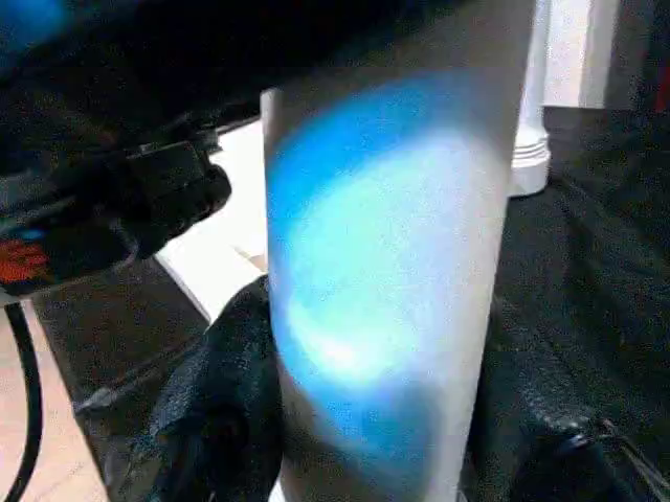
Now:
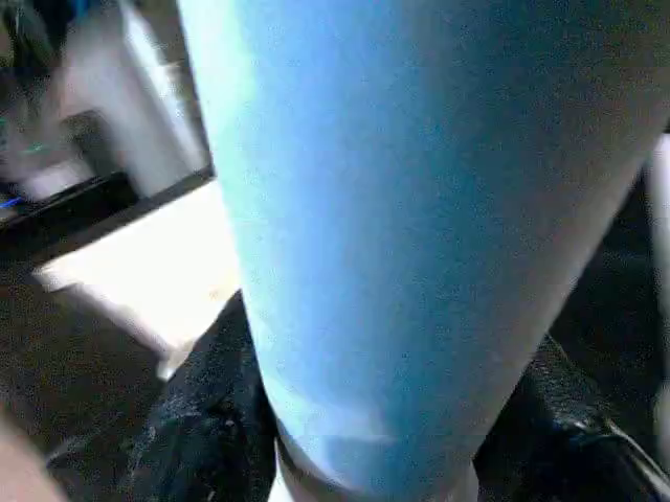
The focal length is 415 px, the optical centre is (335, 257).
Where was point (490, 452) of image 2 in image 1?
on the gripper
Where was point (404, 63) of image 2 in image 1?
out of view
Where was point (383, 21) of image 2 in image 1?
out of view
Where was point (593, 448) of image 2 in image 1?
on the gripper
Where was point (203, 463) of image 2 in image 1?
on the gripper
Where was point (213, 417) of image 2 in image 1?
on the gripper
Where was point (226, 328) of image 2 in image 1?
on the gripper
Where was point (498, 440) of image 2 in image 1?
on the gripper
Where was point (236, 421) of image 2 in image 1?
on the gripper
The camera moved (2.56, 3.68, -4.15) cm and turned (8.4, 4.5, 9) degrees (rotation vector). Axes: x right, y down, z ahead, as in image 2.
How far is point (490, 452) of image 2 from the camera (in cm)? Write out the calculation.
Same point in image 1: it moves with the camera, so can't triangulate
Depth: about 8.2 cm
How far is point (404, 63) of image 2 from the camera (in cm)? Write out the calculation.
Same point in image 1: out of view, so can't triangulate
Depth: about 3.6 cm
